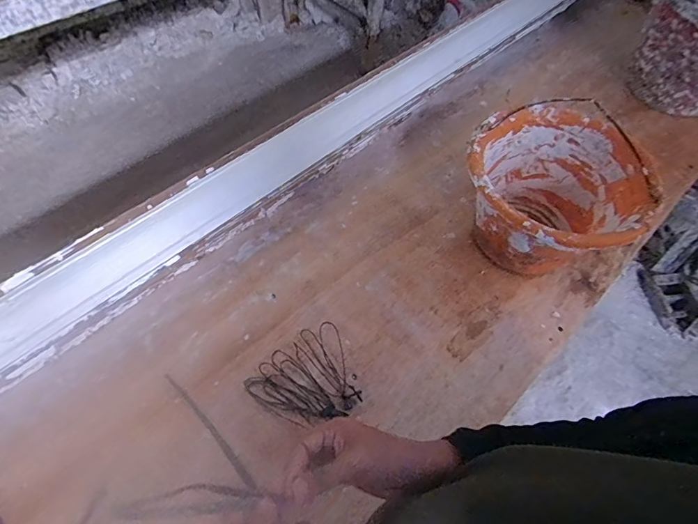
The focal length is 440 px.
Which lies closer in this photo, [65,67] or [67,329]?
[67,329]

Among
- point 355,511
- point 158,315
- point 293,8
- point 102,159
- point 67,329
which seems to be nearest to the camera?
point 355,511

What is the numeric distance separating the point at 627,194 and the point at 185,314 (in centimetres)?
64.8

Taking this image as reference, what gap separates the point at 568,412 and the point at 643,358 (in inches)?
13.04

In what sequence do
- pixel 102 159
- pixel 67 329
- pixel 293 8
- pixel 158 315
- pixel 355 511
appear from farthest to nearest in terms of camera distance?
pixel 293 8 > pixel 102 159 > pixel 158 315 > pixel 67 329 > pixel 355 511

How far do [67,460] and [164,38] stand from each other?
2308 millimetres

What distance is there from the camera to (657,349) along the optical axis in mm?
1462

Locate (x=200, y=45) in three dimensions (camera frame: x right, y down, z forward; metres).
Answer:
(-0.791, -1.155, 2.358)

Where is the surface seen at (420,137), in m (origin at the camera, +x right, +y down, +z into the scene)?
(0.137, -0.239, 0.847)

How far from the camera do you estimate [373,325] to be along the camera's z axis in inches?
25.00

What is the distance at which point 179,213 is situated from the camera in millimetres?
625

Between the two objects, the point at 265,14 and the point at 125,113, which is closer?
the point at 125,113

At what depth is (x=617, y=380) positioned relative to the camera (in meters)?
1.402

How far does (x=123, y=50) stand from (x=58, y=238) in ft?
3.349

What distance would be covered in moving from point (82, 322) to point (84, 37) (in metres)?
2.133

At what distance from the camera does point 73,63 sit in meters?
2.067

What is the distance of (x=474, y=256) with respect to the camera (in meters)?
0.703

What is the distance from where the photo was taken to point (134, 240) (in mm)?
590

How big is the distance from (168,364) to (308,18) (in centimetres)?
237.1

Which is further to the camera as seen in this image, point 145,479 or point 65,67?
point 65,67

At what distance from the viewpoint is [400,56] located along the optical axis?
37.12 inches

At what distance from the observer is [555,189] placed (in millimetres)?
725

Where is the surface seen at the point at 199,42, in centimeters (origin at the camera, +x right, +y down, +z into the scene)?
(-79.6, -116.6, 235.1)
